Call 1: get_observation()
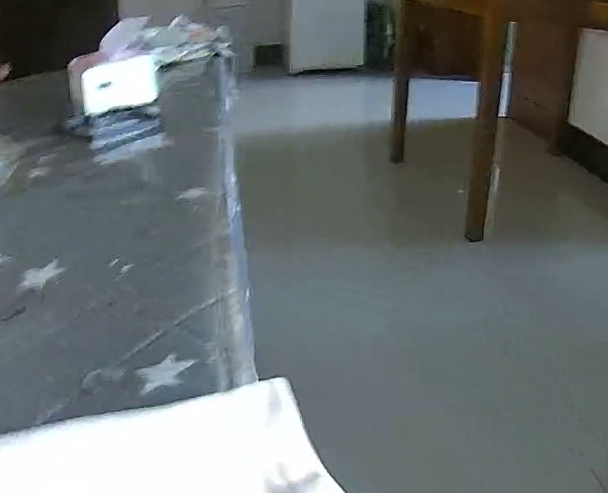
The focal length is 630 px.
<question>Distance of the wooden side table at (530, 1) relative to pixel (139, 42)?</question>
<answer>1.21m</answer>
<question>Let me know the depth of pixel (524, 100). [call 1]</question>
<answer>2.88m</answer>
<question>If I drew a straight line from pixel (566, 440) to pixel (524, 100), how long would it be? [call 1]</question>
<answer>2.19m</answer>
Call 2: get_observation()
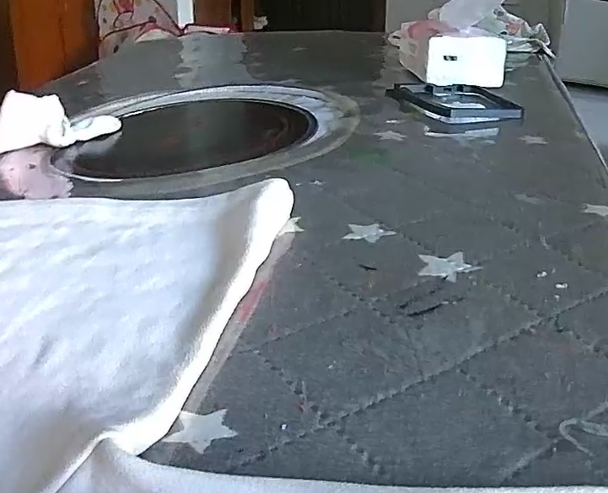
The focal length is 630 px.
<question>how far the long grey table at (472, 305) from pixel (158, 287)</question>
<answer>0.14m</answer>
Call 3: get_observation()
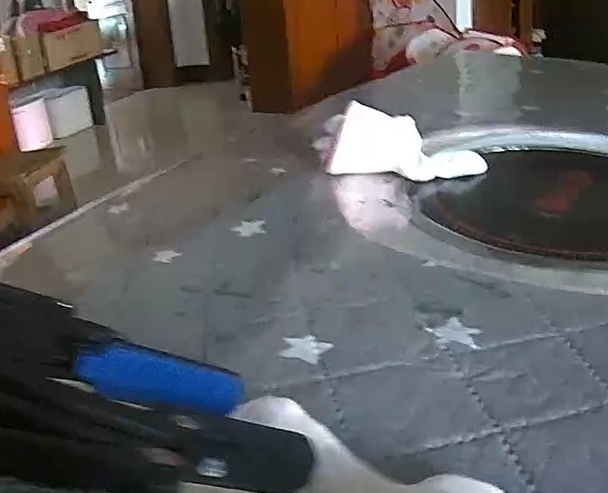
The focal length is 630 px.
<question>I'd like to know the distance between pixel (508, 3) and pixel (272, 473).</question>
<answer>4.08m</answer>
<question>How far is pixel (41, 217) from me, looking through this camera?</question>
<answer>1.94m</answer>
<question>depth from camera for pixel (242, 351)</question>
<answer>0.29m</answer>
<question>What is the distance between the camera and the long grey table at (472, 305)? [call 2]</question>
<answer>0.26m</answer>
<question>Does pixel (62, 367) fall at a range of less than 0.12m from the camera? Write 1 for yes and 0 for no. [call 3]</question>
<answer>0</answer>
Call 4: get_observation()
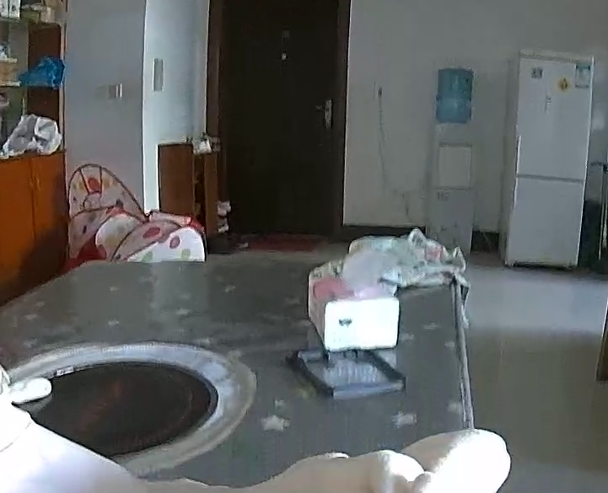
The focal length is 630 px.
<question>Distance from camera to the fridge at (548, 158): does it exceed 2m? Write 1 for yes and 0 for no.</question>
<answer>1</answer>
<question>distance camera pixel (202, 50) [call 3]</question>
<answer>4.66m</answer>
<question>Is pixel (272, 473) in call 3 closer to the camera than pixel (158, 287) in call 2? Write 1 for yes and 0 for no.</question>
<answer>1</answer>
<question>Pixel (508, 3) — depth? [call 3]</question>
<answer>3.67m</answer>
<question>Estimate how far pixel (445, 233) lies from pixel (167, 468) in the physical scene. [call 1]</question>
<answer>1.77m</answer>
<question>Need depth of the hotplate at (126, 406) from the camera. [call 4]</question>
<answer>0.58m</answer>
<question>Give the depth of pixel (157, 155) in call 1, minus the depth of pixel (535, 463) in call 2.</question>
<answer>0.35m</answer>
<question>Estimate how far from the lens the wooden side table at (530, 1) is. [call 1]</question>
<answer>1.53m</answer>
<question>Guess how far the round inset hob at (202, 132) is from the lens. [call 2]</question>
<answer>0.53m</answer>
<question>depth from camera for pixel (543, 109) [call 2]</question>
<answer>0.57m</answer>
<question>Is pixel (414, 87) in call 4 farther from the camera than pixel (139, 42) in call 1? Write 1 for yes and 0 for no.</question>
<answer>1</answer>
